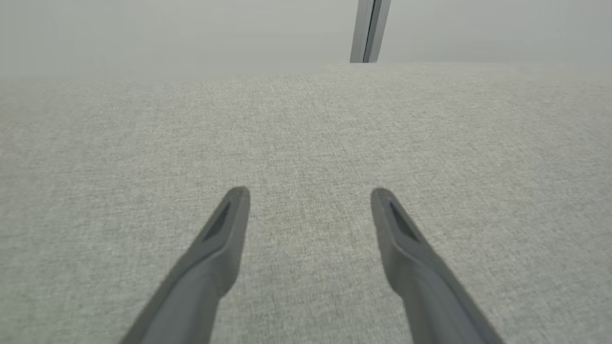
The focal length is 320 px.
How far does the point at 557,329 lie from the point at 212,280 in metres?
0.14

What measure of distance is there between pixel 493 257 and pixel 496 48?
0.71 m

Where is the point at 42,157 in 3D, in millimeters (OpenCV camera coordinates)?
(-155, -8, 189)

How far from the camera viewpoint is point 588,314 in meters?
0.13

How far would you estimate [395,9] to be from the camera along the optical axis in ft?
1.98

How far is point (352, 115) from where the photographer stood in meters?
0.23

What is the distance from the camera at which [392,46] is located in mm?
649

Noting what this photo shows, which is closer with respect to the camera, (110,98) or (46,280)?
(46,280)

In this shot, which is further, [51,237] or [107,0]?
[107,0]

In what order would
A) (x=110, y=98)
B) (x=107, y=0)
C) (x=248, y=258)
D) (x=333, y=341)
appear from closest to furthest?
(x=333, y=341) < (x=248, y=258) < (x=110, y=98) < (x=107, y=0)

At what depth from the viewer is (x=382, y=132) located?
0.720 feet

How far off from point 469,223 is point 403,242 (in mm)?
102

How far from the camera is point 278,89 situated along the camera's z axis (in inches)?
10.32

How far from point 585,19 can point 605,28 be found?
0.233ft

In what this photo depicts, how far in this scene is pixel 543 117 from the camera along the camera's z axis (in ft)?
0.82

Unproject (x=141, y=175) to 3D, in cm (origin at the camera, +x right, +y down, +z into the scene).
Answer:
(-9.1, 0.2, 17.9)

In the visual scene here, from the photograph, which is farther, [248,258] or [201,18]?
[201,18]

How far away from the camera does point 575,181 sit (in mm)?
189

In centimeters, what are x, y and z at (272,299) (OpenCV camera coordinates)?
(-1.4, 5.1, 12.8)

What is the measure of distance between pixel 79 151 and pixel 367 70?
0.23 m

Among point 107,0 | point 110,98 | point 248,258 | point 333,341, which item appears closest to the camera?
point 333,341

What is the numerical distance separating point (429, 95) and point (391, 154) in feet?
0.33

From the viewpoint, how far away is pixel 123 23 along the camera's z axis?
0.54m
